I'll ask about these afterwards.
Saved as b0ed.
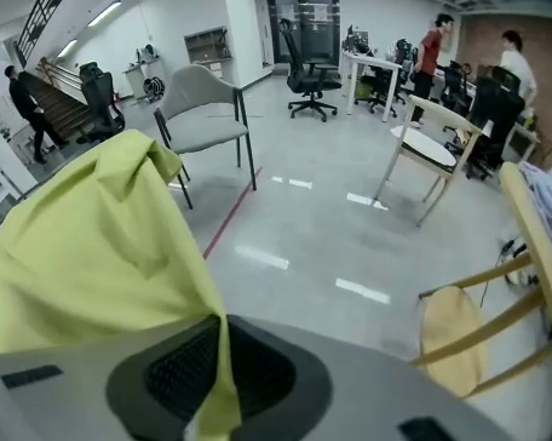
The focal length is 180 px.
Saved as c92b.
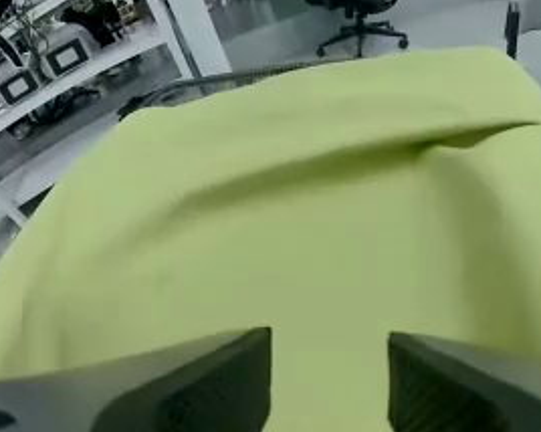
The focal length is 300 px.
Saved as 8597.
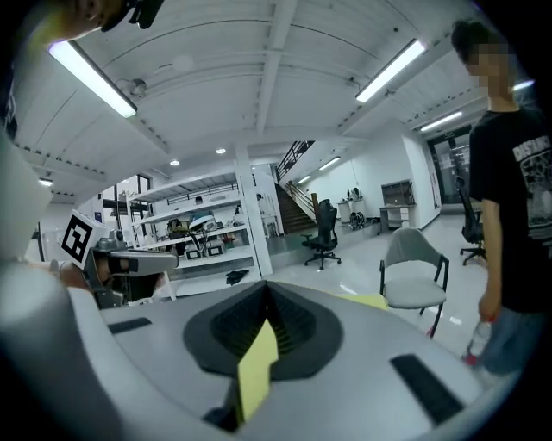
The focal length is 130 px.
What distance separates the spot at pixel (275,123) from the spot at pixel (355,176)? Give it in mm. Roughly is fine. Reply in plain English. Straight line: 3143mm.
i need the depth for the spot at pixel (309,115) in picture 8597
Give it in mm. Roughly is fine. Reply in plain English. It's about 2068mm away.
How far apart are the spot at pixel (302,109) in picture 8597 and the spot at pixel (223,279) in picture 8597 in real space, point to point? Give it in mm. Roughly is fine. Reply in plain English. Straight line: 3305mm.
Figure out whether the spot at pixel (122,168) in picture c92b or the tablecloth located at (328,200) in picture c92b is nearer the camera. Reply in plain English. The tablecloth located at (328,200) in picture c92b, I think.
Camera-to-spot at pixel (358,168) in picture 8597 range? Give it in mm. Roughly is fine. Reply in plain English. Estimated at 3516mm.
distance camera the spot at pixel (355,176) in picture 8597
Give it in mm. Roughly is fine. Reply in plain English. The spot at pixel (355,176) in picture 8597 sits about 3723mm away.
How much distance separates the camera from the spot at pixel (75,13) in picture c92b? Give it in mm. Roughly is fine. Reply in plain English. Estimated at 2033mm.
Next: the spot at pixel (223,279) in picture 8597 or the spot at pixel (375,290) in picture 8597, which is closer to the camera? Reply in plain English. The spot at pixel (375,290) in picture 8597 is in front.
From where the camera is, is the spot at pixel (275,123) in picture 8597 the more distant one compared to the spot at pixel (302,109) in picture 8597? yes
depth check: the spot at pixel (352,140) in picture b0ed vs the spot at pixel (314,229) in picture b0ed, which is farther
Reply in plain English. Farther: the spot at pixel (352,140) in picture b0ed
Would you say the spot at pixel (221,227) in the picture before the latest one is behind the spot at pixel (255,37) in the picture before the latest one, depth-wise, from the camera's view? no
